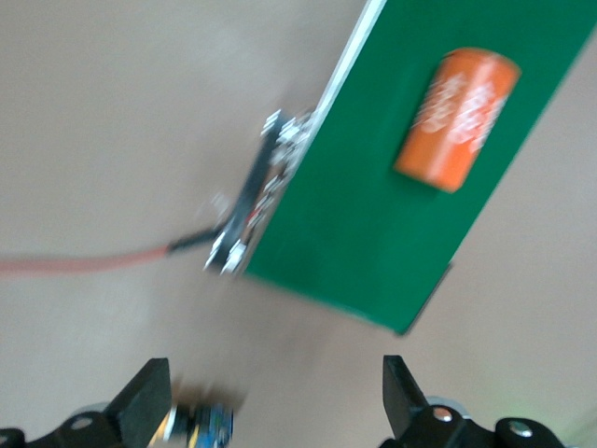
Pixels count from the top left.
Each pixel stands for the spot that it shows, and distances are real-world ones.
Operator: The spot at (432, 354) and the spot at (240, 340): distance?
Robot: approximately 8.6 inches
Operator: How far is the spot at (432, 354) beyond the spot at (333, 27) as seen from the camera?
Robot: approximately 4.8 inches
Operator: Can you tell if the spot at (351, 78) is closer to the camera than the spot at (24, 208)? True or false?
Robot: true
Operator: Between the spot at (506, 44) and the spot at (286, 77), what's closest to the camera?
Robot: the spot at (506, 44)
Operator: Give me the range from the camera to the spot at (240, 340).
Robot: approximately 14.4 inches
Operator: need distance the spot at (24, 208) to the spot at (286, 77)
Robot: approximately 9.5 inches
